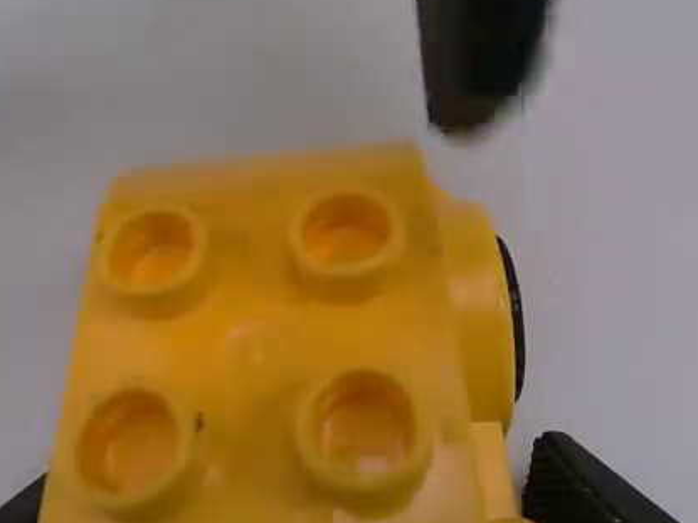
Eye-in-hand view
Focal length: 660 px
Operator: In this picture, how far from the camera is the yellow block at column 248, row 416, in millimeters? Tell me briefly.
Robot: The yellow block at column 248, row 416 appears at a camera distance of 51 millimeters.
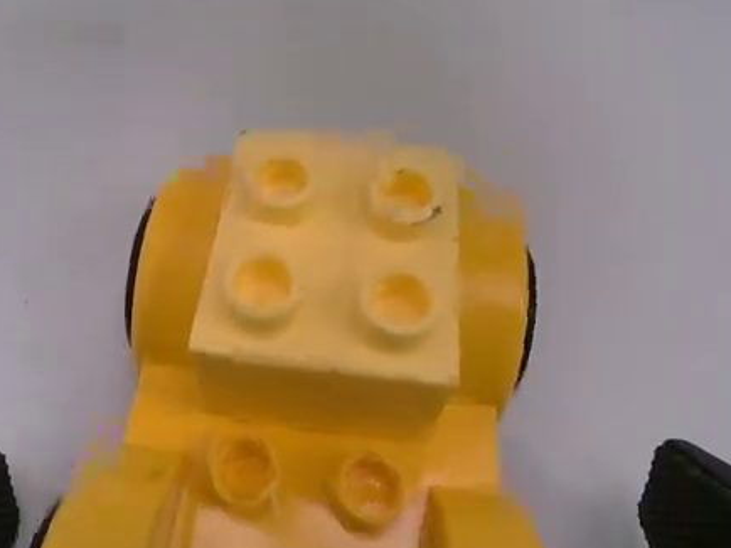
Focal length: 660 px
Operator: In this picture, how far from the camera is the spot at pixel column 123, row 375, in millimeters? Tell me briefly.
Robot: The spot at pixel column 123, row 375 appears at a camera distance of 110 millimeters.
